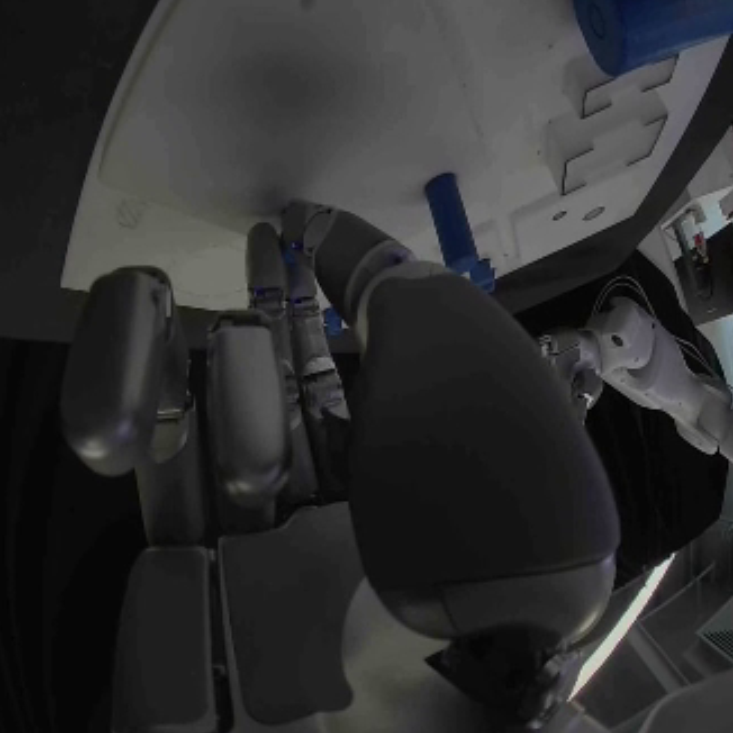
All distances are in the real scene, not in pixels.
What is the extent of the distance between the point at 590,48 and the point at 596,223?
25.3 cm

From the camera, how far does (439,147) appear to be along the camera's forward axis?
0.349ft

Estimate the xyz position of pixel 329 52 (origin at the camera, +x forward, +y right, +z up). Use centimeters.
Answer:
(6.2, -1.0, 6.6)

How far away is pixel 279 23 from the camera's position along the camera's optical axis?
5.1 centimetres

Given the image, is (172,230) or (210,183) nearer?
(210,183)

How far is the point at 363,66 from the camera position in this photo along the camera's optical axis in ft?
0.22

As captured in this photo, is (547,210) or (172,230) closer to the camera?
(172,230)

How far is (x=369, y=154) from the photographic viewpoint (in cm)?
10.2

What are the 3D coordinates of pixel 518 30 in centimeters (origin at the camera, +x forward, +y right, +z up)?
(7.1, 5.4, 9.3)

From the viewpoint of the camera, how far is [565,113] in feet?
0.36

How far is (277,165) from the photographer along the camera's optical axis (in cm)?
9.4

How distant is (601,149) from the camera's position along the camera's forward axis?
114 mm

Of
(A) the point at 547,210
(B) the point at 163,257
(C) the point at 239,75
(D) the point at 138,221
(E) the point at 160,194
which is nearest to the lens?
(C) the point at 239,75

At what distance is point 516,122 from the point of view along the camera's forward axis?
11.6 cm

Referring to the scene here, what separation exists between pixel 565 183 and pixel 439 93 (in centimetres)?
10.3

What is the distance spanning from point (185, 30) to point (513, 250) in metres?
0.29

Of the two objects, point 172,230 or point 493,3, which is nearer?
point 493,3

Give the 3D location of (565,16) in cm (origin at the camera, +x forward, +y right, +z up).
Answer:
(6.4, 7.2, 9.8)

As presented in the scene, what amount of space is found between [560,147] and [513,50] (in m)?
0.06

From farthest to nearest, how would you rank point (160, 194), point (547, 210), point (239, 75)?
point (547, 210)
point (160, 194)
point (239, 75)

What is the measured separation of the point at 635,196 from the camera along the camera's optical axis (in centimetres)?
21.6

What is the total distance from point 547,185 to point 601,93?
0.09m
